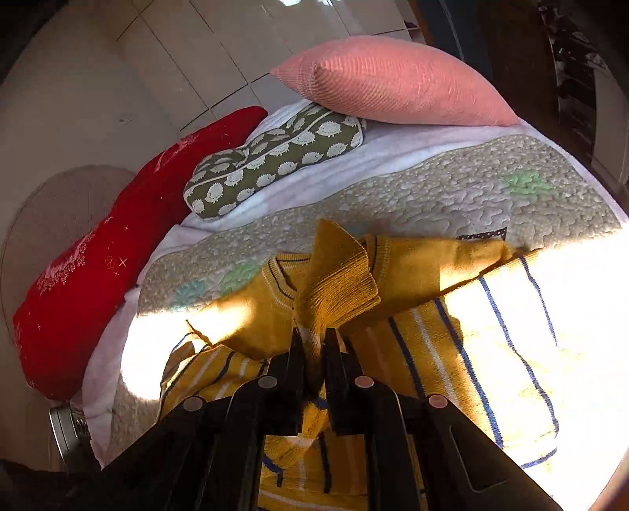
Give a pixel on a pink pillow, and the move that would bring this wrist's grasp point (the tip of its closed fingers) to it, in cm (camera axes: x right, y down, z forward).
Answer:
[393, 83], offset (10.9, -28.0, 10.3)

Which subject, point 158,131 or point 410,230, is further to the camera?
point 158,131

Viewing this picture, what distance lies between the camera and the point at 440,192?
0.857ft

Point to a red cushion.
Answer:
(98, 256)

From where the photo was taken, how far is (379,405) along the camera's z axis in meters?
0.06

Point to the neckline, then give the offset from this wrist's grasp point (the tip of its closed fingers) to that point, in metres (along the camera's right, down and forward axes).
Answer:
(280, 276), offset (-0.035, -0.028, 0.151)

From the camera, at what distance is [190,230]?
502 mm

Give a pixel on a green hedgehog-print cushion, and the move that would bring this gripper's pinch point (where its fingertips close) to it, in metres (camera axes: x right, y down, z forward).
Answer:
(275, 157), offset (-0.067, -0.253, 0.303)

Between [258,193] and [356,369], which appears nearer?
[356,369]

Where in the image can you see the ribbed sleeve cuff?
(338, 283)

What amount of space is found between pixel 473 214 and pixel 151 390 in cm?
49.3

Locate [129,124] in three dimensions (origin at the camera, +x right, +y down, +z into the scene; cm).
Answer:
(-140.2, -113.0, 122.2)

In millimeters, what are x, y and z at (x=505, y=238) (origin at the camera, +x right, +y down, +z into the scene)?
(192, -31, 178)

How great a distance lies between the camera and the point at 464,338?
0.15m

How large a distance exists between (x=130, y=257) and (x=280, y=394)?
0.64 meters

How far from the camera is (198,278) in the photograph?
1.252 feet

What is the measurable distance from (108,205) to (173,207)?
110.0cm

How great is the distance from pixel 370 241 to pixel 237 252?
220 mm

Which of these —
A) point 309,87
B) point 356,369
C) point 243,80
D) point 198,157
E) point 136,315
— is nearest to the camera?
point 356,369

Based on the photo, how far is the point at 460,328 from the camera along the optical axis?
0.503ft

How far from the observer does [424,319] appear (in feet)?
0.56

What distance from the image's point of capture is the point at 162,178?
57.7 centimetres
